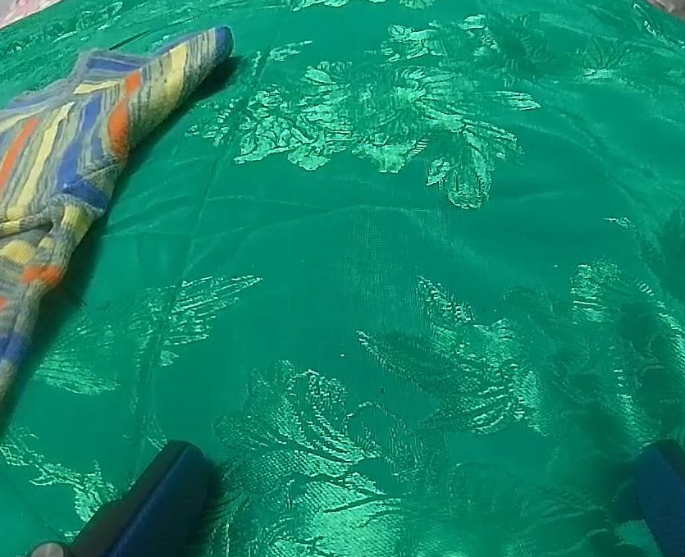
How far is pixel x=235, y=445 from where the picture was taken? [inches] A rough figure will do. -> 4
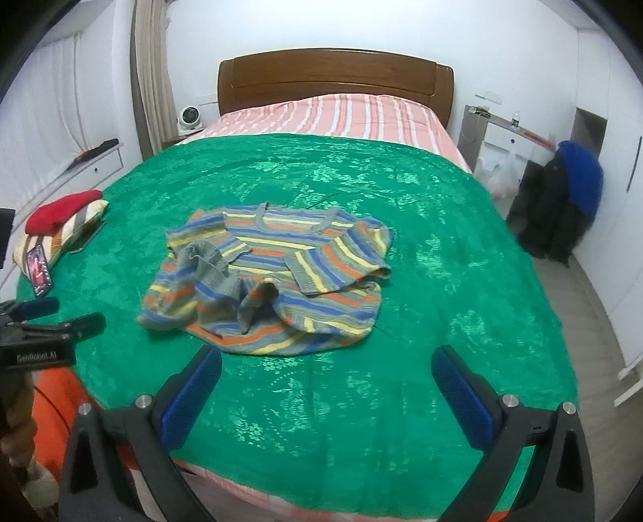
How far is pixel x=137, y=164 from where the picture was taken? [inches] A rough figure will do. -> 67
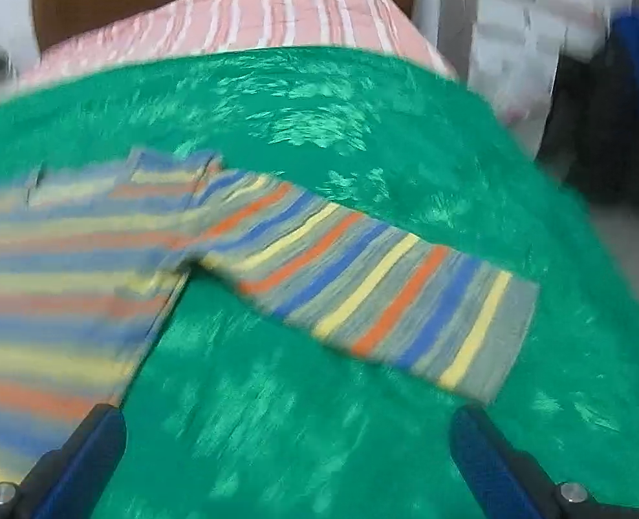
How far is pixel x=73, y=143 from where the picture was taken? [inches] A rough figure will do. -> 20
